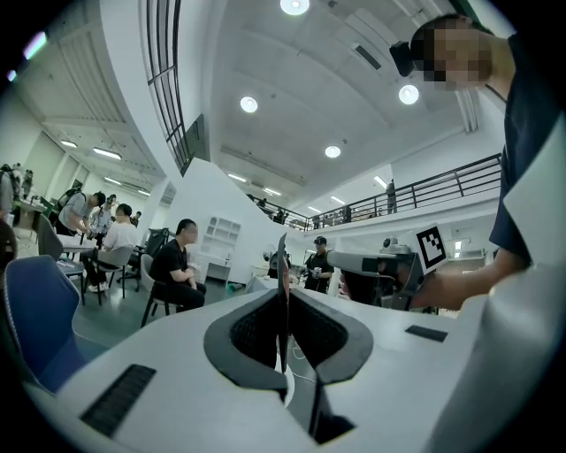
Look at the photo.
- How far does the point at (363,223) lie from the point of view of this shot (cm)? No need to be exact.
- Looks like 454 centimetres.
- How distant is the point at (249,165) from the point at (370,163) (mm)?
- Best guess: 6752 millimetres.
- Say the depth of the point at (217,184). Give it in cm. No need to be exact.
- The point at (217,184) sits about 463 centimetres away.
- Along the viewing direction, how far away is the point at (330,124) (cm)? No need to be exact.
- 453 centimetres, roughly.
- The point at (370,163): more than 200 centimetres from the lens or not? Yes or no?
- yes
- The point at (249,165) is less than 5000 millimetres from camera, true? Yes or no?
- no
